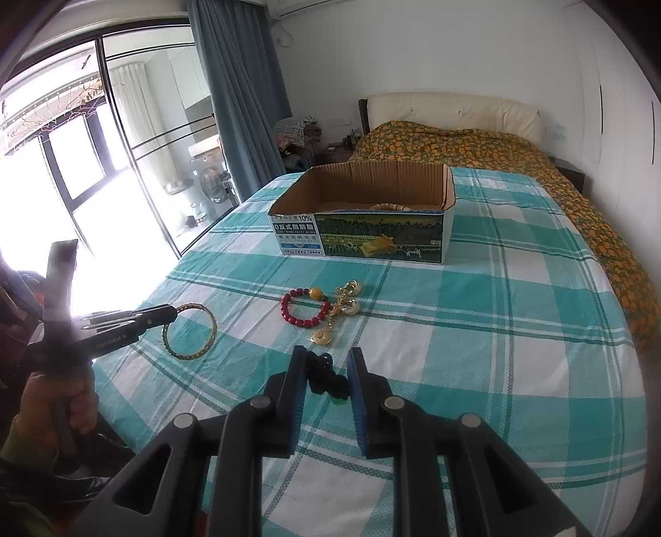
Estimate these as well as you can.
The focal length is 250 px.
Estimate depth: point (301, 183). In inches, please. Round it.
The camera sees point (301, 183) at a depth of 19 in.
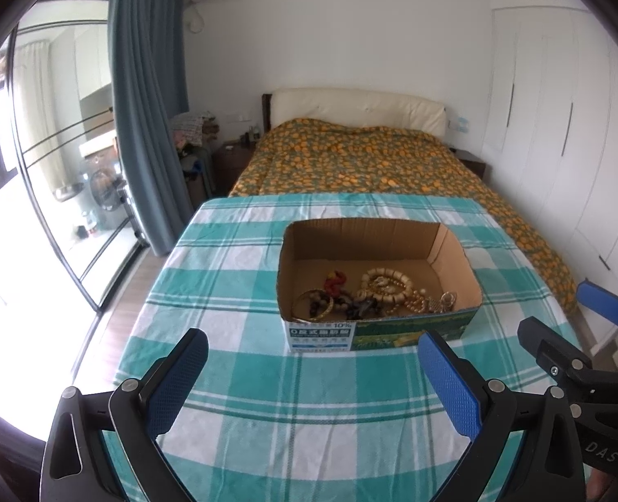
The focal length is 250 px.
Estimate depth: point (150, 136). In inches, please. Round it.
The camera sees point (150, 136) at a depth of 51 in.
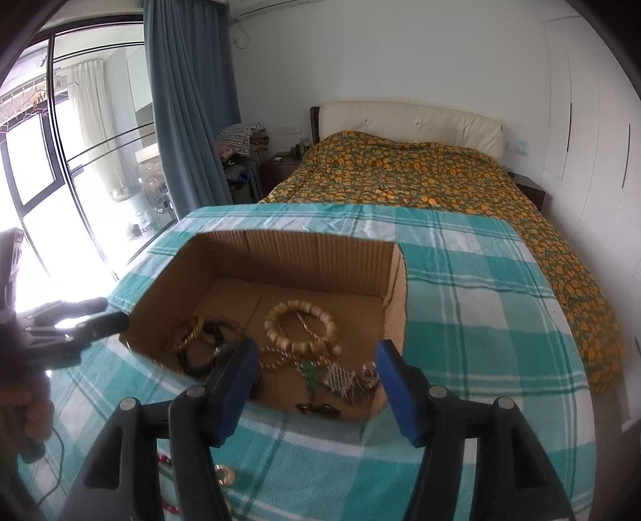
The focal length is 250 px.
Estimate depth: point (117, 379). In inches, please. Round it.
The camera sees point (117, 379) at a depth of 10 in.
